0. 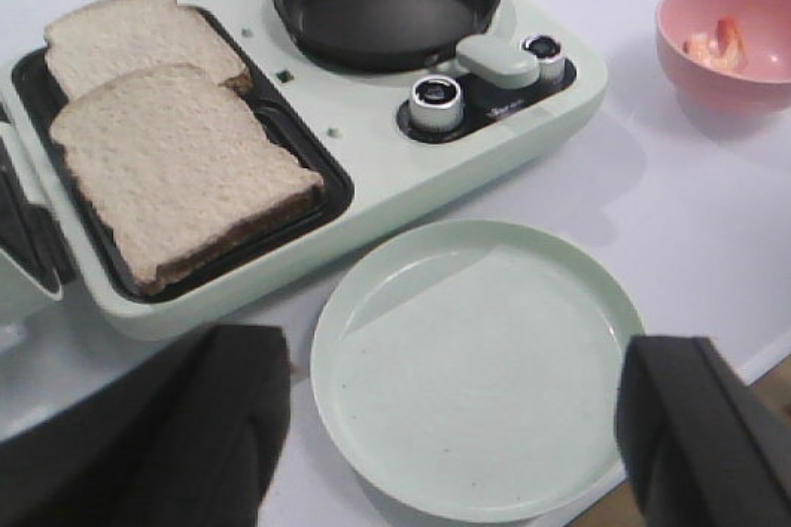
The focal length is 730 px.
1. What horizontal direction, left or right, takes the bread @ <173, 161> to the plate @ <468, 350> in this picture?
right
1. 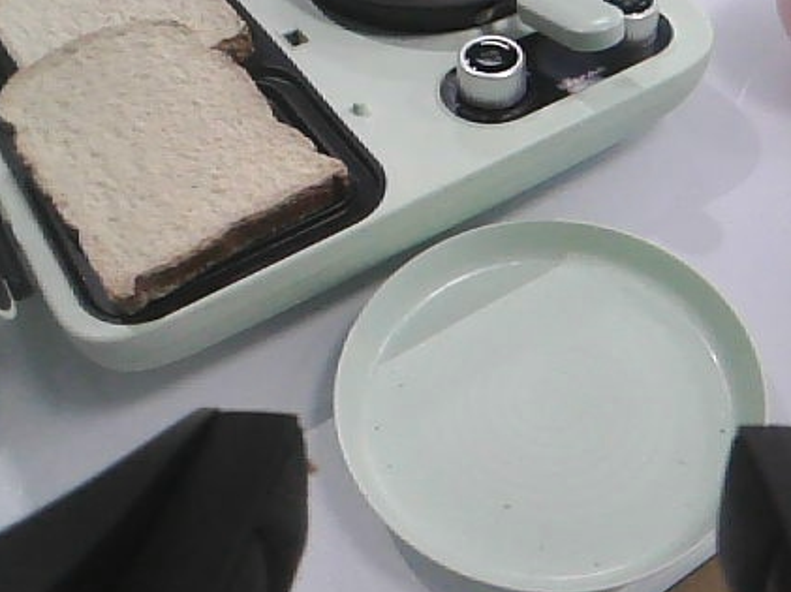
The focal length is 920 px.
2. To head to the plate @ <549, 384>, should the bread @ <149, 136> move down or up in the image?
down
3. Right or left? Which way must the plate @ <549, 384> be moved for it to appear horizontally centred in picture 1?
left
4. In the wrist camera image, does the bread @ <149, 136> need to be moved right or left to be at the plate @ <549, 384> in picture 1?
right
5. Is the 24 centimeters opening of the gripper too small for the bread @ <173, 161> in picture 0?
no
